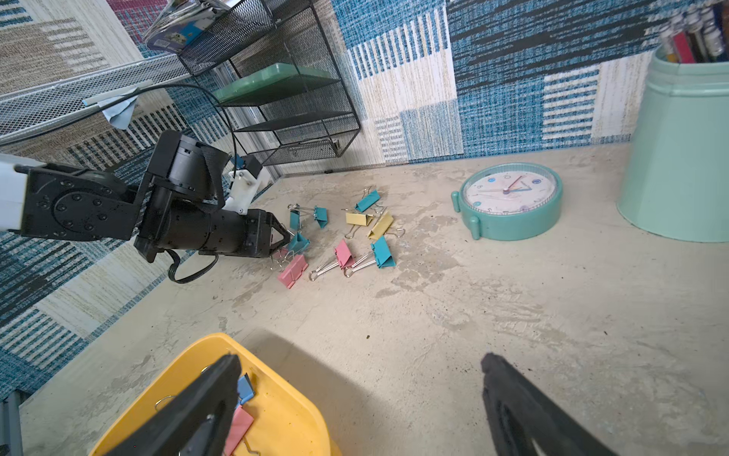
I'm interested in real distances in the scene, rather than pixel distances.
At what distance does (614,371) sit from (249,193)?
450mm

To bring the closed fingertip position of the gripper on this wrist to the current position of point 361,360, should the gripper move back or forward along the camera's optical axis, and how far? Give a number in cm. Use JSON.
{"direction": "forward", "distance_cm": 19.4}

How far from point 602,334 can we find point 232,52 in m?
0.758

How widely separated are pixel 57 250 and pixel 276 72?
573mm

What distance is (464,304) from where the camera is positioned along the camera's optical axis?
0.970ft

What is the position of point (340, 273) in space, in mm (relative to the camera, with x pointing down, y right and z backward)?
(72, -32, -412)

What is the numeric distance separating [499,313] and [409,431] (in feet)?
0.466

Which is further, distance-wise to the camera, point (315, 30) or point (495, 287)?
point (315, 30)

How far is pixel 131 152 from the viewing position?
61.9 cm

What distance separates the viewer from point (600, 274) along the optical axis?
10.42 inches

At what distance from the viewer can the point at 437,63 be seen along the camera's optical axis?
0.497 meters

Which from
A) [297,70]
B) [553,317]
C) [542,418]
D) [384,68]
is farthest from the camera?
[384,68]

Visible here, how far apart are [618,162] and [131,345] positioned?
858 mm

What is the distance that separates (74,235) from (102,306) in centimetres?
51.2

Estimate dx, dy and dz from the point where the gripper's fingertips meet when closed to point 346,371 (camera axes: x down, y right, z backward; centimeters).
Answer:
(10.1, -1.6, -19.0)

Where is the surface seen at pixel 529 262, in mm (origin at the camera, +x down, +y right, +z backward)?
(40, 203, -307)

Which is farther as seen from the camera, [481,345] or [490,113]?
[490,113]

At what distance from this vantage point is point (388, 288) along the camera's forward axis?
353 millimetres

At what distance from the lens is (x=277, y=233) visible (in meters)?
0.444

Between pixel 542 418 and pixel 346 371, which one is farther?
pixel 346 371

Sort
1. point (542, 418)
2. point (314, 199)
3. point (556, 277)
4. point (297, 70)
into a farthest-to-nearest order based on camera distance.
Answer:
point (314, 199), point (297, 70), point (556, 277), point (542, 418)

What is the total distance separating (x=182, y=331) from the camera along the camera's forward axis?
44.7 centimetres

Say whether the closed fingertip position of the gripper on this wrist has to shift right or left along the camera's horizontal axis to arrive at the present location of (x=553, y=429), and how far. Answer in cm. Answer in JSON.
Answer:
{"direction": "right", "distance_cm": 4.7}

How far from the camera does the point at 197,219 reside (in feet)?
1.009

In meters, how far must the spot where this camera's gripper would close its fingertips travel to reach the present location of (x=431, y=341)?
0.208

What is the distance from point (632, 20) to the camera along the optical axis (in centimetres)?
35.5

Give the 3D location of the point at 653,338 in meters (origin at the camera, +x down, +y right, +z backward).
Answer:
(0.087, 0.244, -0.212)
